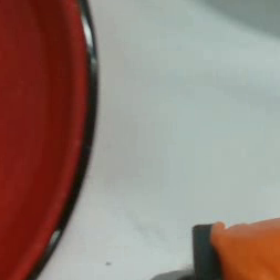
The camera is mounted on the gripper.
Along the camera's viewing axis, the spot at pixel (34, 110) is 11 inches out.
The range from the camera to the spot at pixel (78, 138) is 10 inches.
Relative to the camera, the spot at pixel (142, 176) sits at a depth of 11 inches.
